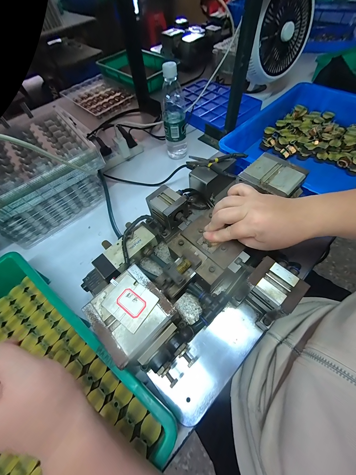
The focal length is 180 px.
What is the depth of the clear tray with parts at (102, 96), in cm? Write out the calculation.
Opposite edges: (60, 93), (135, 98)
True size ≈ 34.9 cm
Size in pixels = √((135 − 60)² + (98 − 93)²) = 75 px
Distance = focal length × true size / size in pixels = 180 × 34.9 / 75 = 83.8 cm
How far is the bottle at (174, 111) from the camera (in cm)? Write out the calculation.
Opposite edges: (171, 61), (176, 160)
True size ≈ 27.4 cm
Size in pixels = √((176 − 171)² + (160 − 61)²) = 99 px
Distance = focal length × true size / size in pixels = 180 × 27.4 / 99 = 49.8 cm
